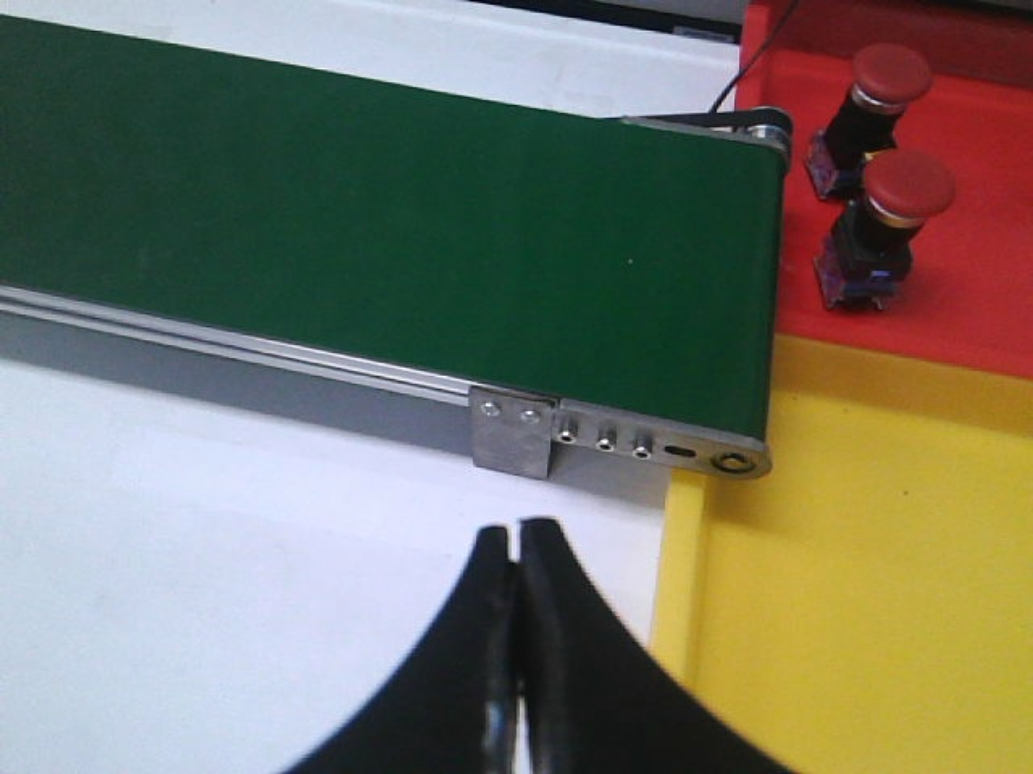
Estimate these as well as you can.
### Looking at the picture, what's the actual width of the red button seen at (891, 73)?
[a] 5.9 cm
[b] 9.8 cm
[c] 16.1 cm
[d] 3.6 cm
[d] 3.6 cm

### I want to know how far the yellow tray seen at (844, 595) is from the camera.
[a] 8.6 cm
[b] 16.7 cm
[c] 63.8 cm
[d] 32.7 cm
[d] 32.7 cm

